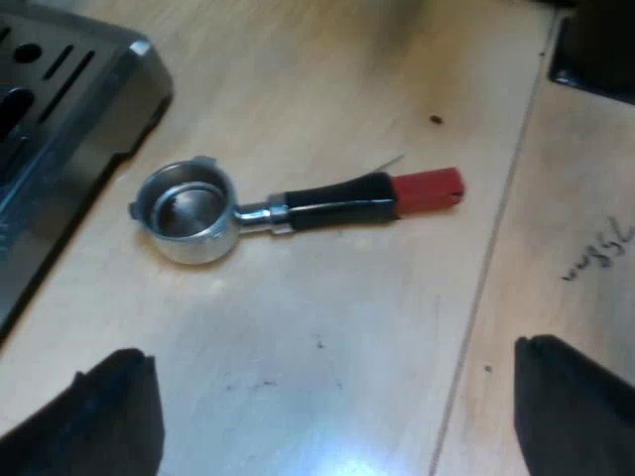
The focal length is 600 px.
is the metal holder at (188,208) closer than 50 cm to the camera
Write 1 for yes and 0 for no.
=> 1
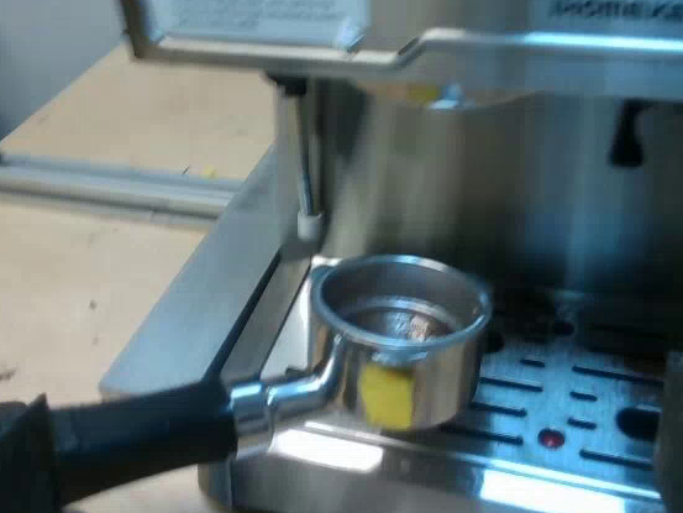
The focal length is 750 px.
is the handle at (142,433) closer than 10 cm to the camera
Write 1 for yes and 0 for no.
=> 0
